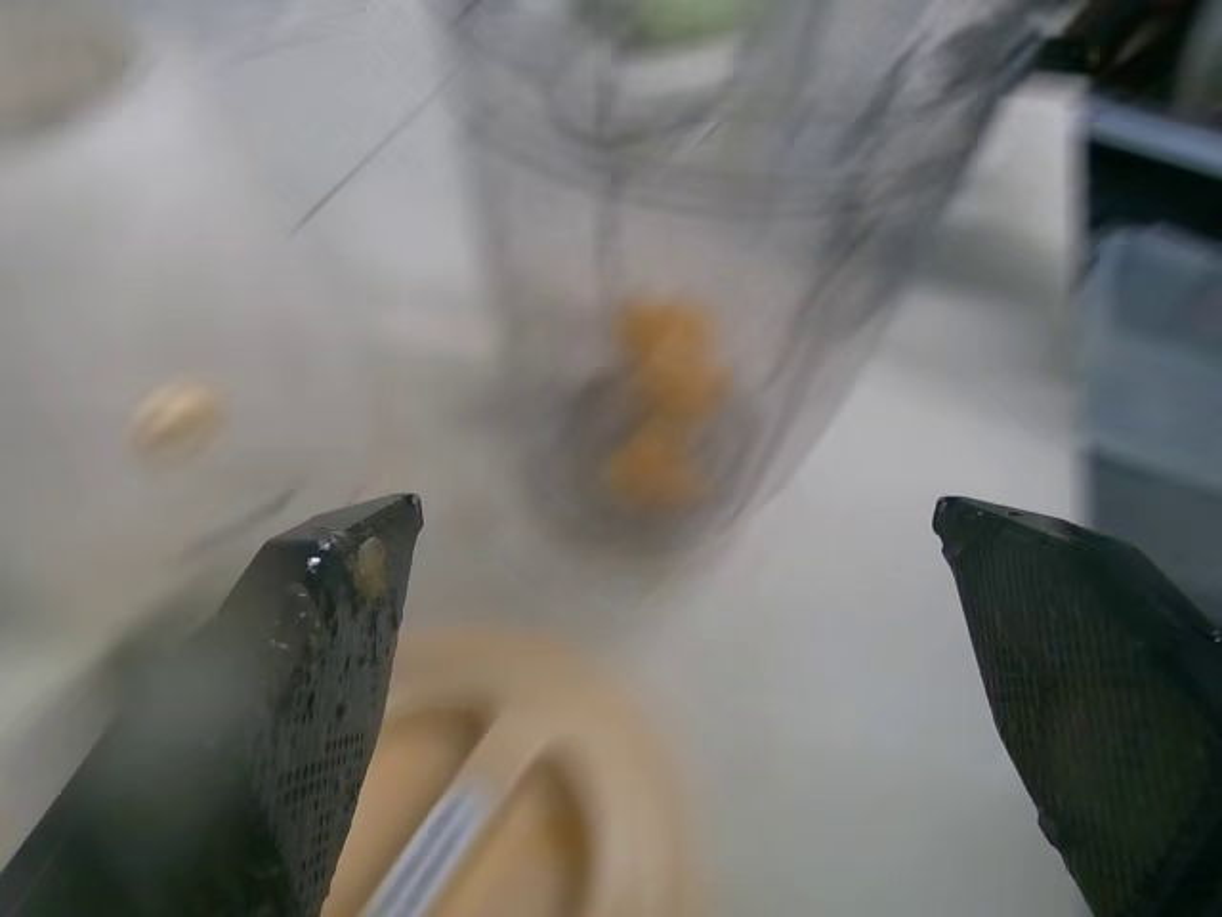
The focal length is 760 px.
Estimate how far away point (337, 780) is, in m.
0.071
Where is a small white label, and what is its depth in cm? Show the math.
Pixel: (443, 841)
Edge pixels: (408, 843), (451, 872)
Size in pixels = √((451 − 408)² + (872 − 843)²) = 52 px
True size ≈ 1.3 cm
Depth = focal length × true size ÷ size in pixels = 760 × 1.3 ÷ 52 = 19.0 cm
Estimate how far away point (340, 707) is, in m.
0.071
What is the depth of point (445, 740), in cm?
21.6
